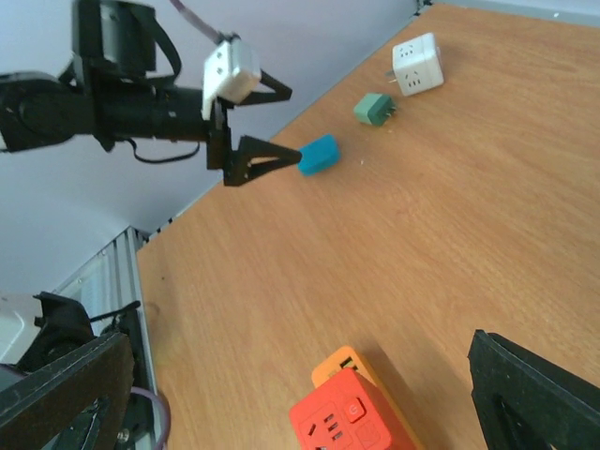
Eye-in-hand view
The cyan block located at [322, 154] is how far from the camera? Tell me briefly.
In this image, the depth of the cyan block located at [322, 154] is roughly 536 mm.

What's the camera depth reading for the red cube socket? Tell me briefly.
Seen from the camera, the red cube socket lies at a depth of 245 mm.

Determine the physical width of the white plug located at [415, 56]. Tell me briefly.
The white plug located at [415, 56] is approximately 61 mm in width.

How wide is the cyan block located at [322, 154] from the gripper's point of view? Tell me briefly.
Width-wise, the cyan block located at [322, 154] comes in at 65 mm.

